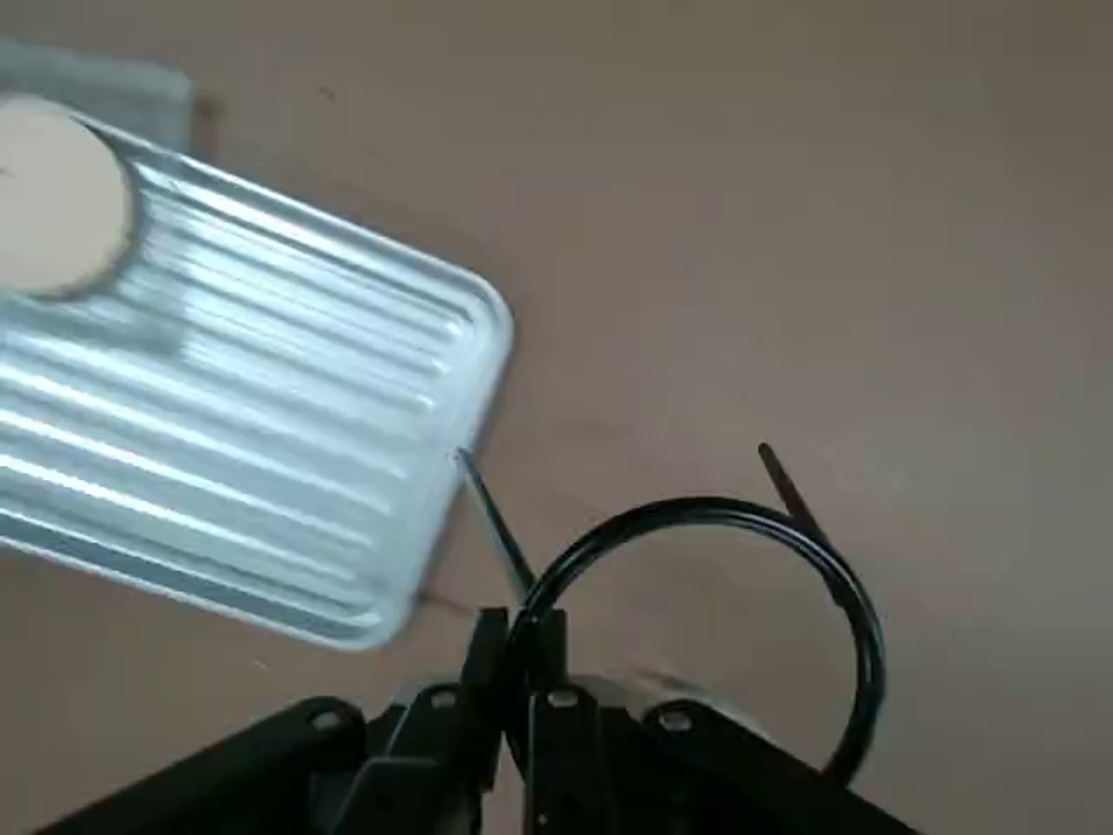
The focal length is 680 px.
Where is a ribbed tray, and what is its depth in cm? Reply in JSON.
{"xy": [233, 425], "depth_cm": 33.0}
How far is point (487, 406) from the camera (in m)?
0.344
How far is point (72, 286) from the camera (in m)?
0.308
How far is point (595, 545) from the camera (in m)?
0.147
